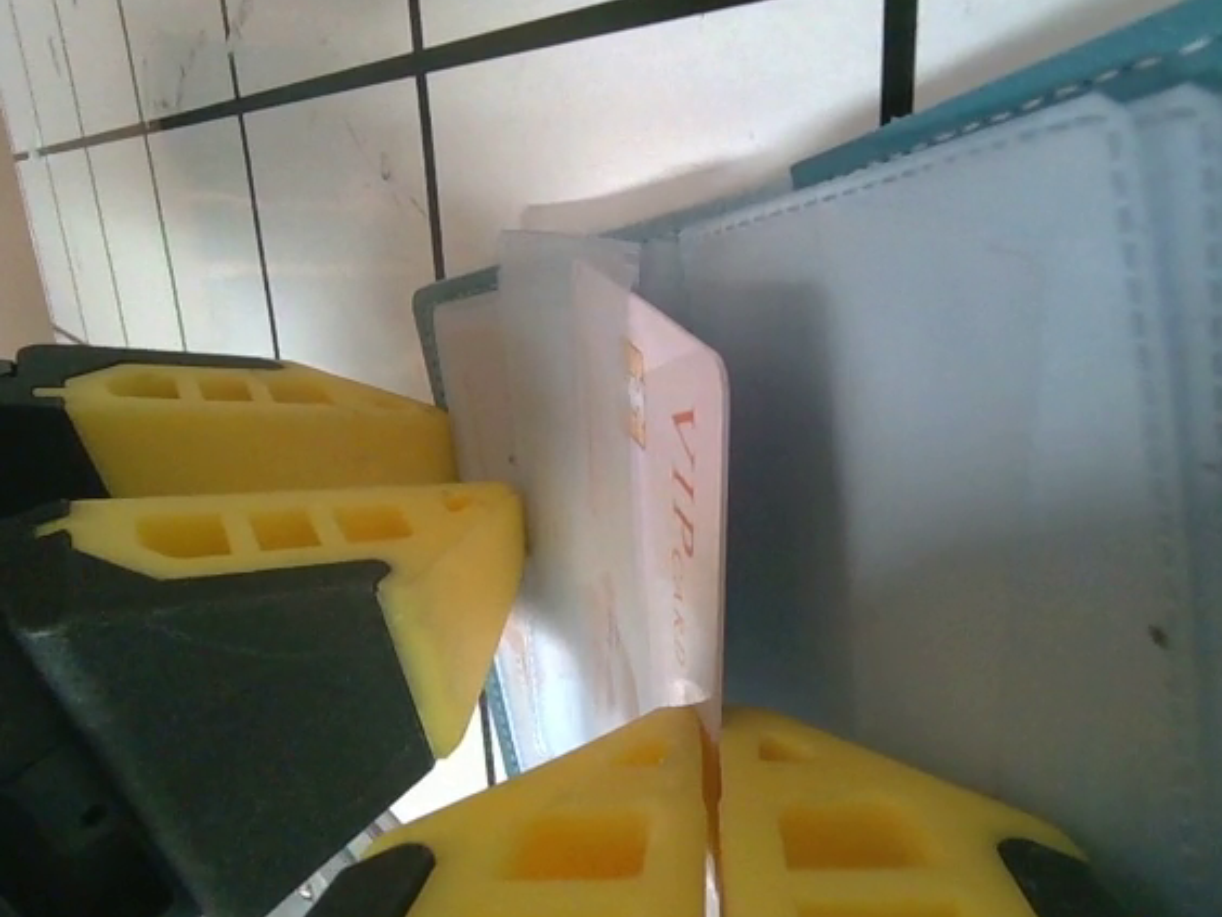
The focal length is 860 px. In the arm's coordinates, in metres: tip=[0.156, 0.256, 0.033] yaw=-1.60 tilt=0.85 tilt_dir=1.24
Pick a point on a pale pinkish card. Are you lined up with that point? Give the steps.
Pale pinkish card: at (683, 538)
Spot straight below the gripper: (806, 700)
Gap right in the picture ~ -0.006 m
Gap up in the picture ~ 0.023 m
Picture right, in the arm's axes = (cos(yaw), sin(yaw)) = (cos(-1.60), sin(-1.60)) = (-0.029, -1.000)
Picture up, in the arm's axes = (-sin(yaw), cos(yaw)) = (1.000, -0.029)
Move = gap right * picture right + gap up * picture up = -0.006 * (-0.029, -1.000) + 0.023 * (1.000, -0.029) = (0.023, 0.005) m
Goal = tip + move = (0.156, 0.256) + (0.023, 0.005) = (0.179, 0.261) m
Length of the move = sqrt(0.023**2 + 0.005**2) = 0.024 m
Lined up (within 0.02 m)? 0.024 >= 0.02, so no
